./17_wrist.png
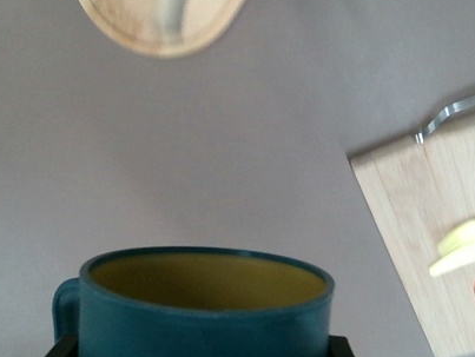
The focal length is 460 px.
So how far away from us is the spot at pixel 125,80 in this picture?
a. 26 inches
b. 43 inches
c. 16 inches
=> c
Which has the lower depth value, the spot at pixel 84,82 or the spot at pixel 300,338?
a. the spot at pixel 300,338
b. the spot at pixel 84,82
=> a
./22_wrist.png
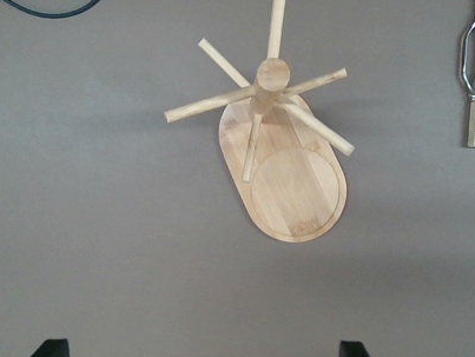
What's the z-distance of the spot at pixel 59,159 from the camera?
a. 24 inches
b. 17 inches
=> a
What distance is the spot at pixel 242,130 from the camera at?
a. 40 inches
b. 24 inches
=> b
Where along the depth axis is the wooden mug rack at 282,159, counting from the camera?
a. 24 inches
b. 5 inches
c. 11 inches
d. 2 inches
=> a
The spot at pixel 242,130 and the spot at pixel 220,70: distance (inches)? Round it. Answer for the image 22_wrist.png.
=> 3 inches
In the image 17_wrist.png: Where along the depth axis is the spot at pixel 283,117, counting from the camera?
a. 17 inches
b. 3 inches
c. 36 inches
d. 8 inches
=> a
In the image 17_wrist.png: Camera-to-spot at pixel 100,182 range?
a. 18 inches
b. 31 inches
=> a
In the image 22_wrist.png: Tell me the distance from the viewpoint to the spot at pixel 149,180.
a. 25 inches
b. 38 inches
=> a
